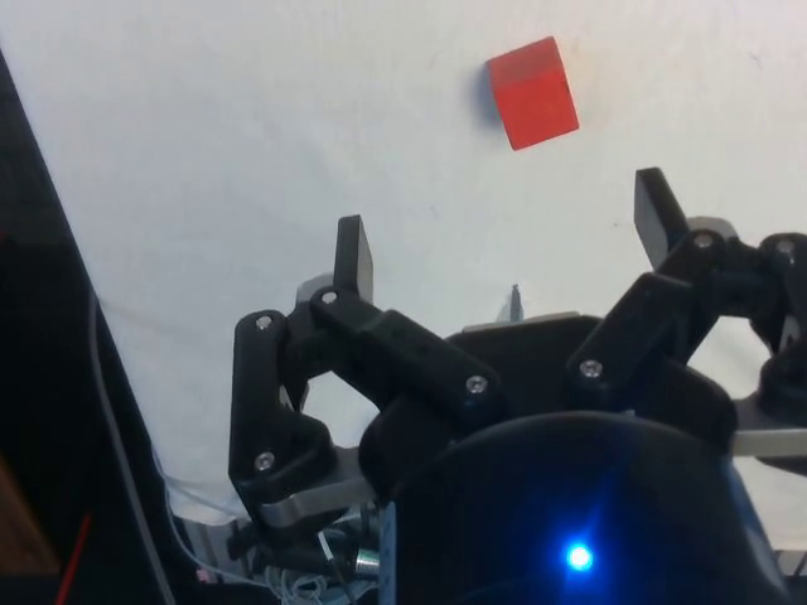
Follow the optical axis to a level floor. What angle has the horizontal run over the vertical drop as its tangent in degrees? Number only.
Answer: 40
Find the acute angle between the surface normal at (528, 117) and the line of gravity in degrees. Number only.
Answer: 1
